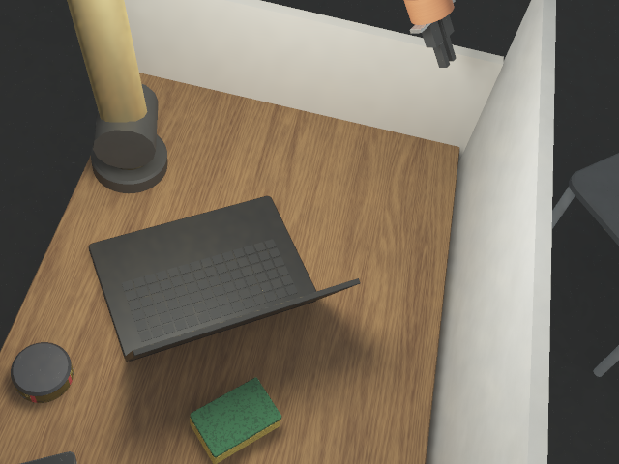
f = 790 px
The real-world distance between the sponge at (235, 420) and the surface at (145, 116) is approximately 0.5 m.
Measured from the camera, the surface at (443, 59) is 1.2 m away.
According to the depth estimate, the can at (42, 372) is 1.1 m from the camera.
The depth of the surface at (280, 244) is 1.4 m.
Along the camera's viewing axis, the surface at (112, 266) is 1.3 m out.
